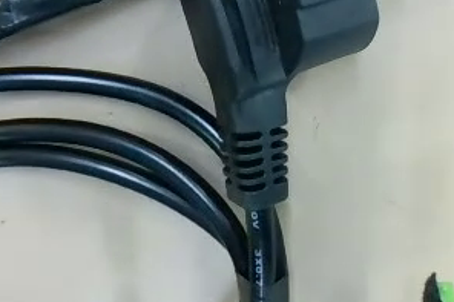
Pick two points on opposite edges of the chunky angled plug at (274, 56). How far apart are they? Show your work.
Real size ≈ 3.9 cm
Edges: (205, 73), (375, 32)
Size in the image = √((375 - 205)² + (73 - 32)²) = 175 px
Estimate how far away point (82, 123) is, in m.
0.149
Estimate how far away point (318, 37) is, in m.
0.108
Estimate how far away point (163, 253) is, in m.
0.168
